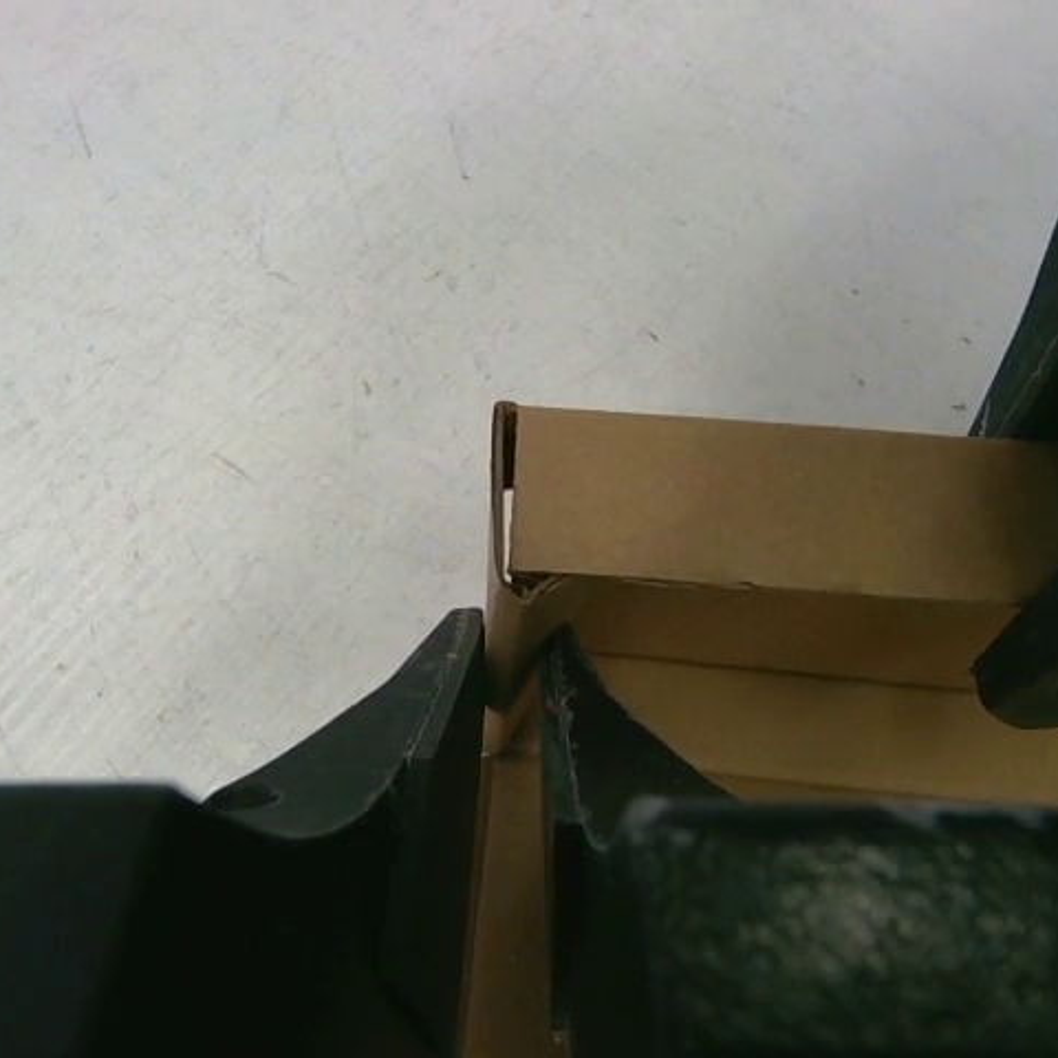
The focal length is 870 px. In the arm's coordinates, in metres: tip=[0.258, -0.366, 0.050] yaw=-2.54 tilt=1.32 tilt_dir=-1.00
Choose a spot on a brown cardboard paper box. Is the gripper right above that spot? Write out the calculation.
Brown cardboard paper box: pixel (787, 594)
Spot straight below the gripper: (510, 638)
Gap right in the picture ≈ 0.034 m
Gap up in the picture ≈ -0.007 m, ignoring height (the point only appears above the landing spot because of the viewpoint)
Picture right, in the arm's axes = (cos(yaw), sin(yaw)) = (cos(-2.54), sin(-2.54)) = (-0.824, -0.566)
Picture up, in the arm's axes = (-sin(yaw), cos(yaw)) = (0.566, -0.824)
Move = gap right × picture right + gap up × picture up = 0.034 × (-0.824, -0.566) + (-0.007) × (0.566, -0.824) = (-0.032, -0.013) m
Target = tip + move = (0.258, -0.366) + (-0.032, -0.013) = (0.226, -0.379) m
Length of the move = √((-0.032)² + (-0.013)²) = 0.035 m
Lined up (within 0.02 m)? 0.035 ≥ 0.02, so no
